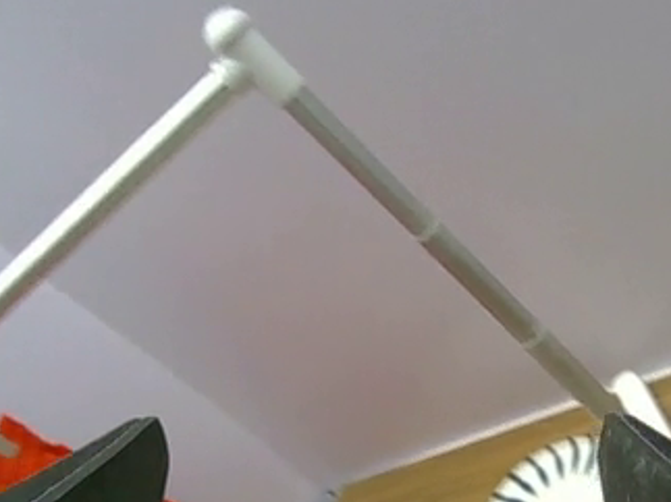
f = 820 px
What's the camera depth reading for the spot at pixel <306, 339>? About 100.2 cm from the camera.
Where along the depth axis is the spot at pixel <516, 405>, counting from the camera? The spot at pixel <516, 405> sits about 96.9 cm away.
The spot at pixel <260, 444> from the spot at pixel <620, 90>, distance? approx 72.2 cm
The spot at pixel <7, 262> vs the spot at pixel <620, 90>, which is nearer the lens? Pretty sure it's the spot at pixel <620, 90>.
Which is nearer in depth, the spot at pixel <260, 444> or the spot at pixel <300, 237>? The spot at pixel <300, 237>, I think.
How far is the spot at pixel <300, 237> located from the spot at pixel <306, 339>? It's about 16.0 cm.
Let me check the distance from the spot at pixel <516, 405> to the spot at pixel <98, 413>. I get 51.2 cm.
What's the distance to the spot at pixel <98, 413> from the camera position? Maybe 101.6 cm.
